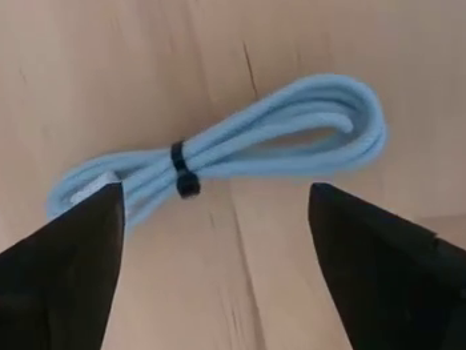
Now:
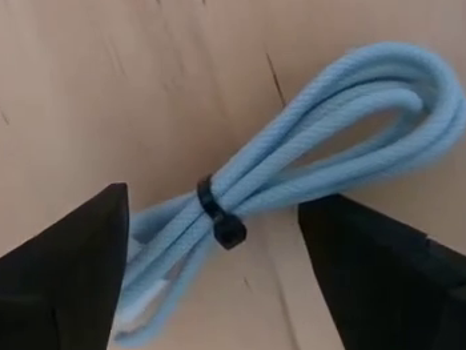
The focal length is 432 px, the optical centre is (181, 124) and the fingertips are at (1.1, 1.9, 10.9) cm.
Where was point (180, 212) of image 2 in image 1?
[154, 163]
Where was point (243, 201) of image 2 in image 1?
[206, 166]
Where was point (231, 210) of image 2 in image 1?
[194, 171]
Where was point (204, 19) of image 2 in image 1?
[195, 10]
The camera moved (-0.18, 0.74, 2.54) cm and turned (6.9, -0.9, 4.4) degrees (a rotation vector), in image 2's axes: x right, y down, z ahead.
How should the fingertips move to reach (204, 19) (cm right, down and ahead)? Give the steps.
Same point in image 1: (195, 10)
Lens distortion: small
Without the rotation = (195, 10) rotated by (-6.9, 0.9, -4.4) degrees = (195, 63)
Shift in y = 63 − 19 = 44 px
Pixels from centre = 63 − 124 = -61 px
Depth = (focal length × move down − pixels from centre × move ahead) ÷ shift = (432 × 0.74 − (-61) × 2.54) ÷ 44 = (319.68 − (-154.94)) ÷ 44 = 474.62 ÷ 44 = 10.8 cm
Right of the camera = (x − centre x) × depth ÷ focal length = (204 − 181) × 10.8 ÷ 432 = 0.6 cm
Down from the camera = (y − centre y) × depth ÷ focal length = (19 − 124) × 10.8 ÷ 432 = -2.6 cm
Offset = (right, down, depth) − fingertips = (0.6, -2.6, 10.8) − (1.1, 1.9, 10.9) = (-0.5, -4.5, -0.1) cm
Between the fingers? no
